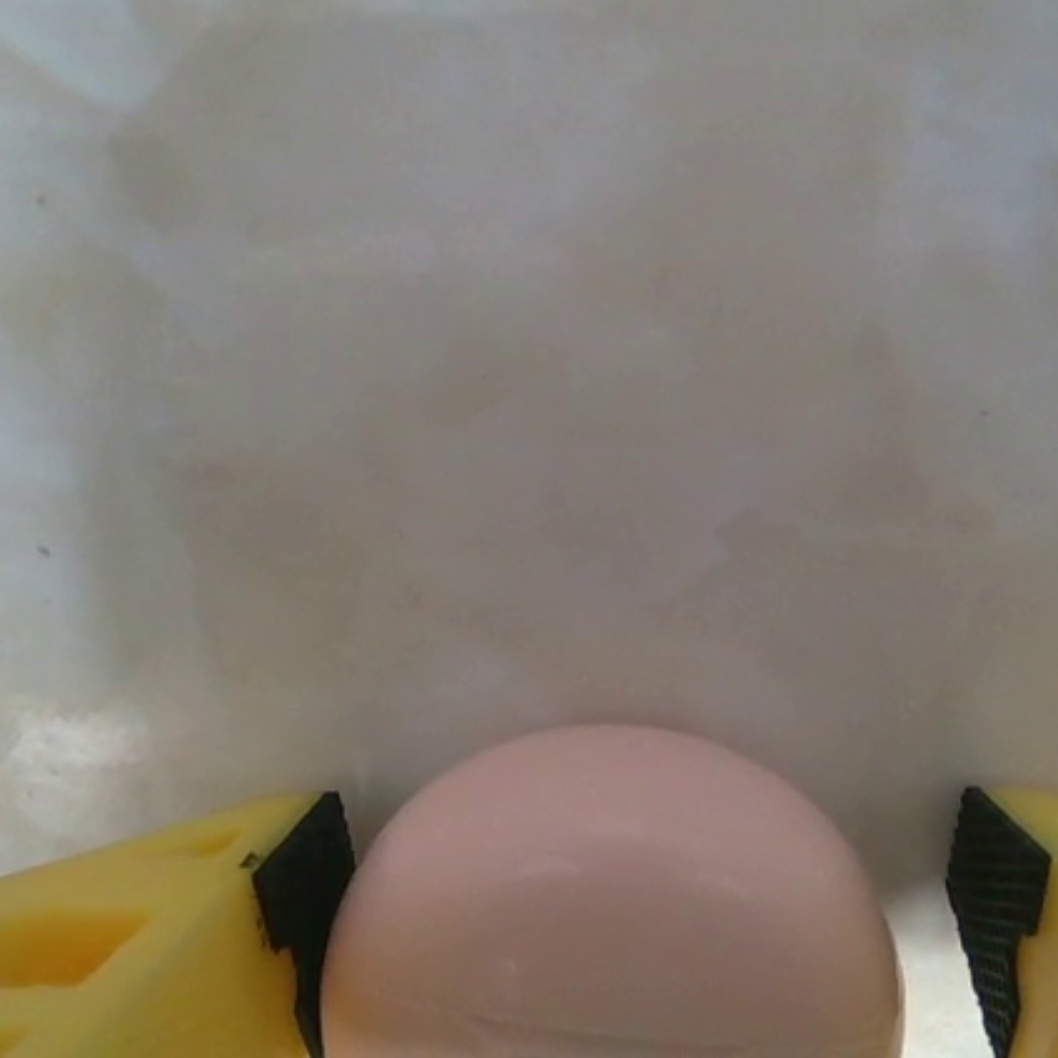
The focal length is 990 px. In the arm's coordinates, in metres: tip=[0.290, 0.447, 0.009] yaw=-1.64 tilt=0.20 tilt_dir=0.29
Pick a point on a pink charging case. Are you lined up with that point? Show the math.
Pink charging case: at (607, 897)
Where the gripper would land: (655, 840)
Gap right in the image ~ -0.002 m
Gap up in the image ~ 0.007 m (measured parallel to the ground, though from here the point appears below the landing spot)
Image right, in the arm's axes = (cos(yaw), sin(yaw)) = (cos(-1.64), sin(-1.64)) = (-0.069, -0.998)
Image up, in the arm's axes = (-sin(yaw), cos(yaw)) = (0.998, -0.069)
Move = gap right * image right + gap up * image up = -0.002 * (-0.069, -0.998) + 0.007 * (0.998, -0.069) = (0.007, 0.002) m
New position = tip + move = (0.290, 0.447) + (0.007, 0.002) = (0.297, 0.449) m
Length of the move = sqrt(0.007**2 + 0.002**2) = 0.007 m
Lined up (within 0.02 m)? 0.007 < 0.02, so yes
